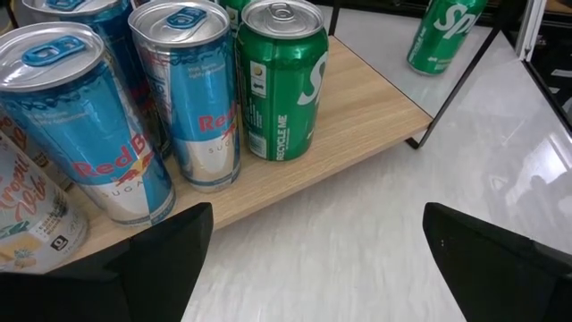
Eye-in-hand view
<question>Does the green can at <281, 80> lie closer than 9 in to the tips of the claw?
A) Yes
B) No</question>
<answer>A)</answer>
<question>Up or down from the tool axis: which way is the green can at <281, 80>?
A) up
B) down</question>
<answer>A)</answer>
